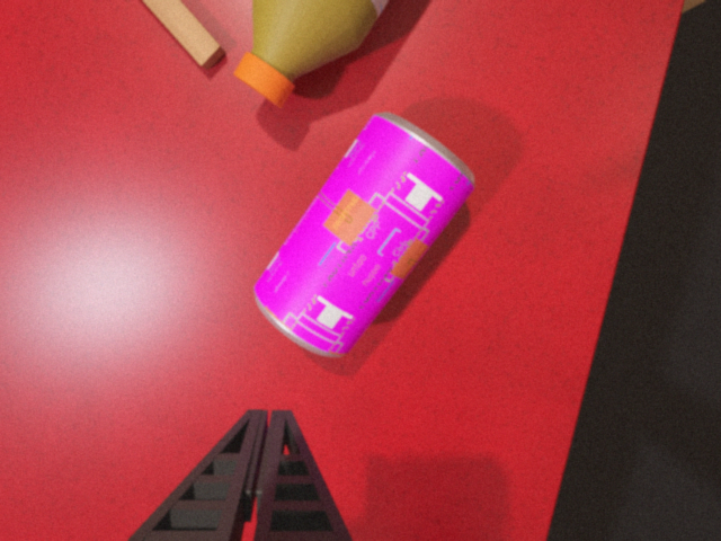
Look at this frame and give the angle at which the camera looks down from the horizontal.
79°.

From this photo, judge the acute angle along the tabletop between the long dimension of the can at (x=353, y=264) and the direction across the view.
54°.

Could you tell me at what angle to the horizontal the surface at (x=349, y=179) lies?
45°.

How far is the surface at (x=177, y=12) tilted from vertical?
90°.

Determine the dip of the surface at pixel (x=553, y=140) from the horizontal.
0°.

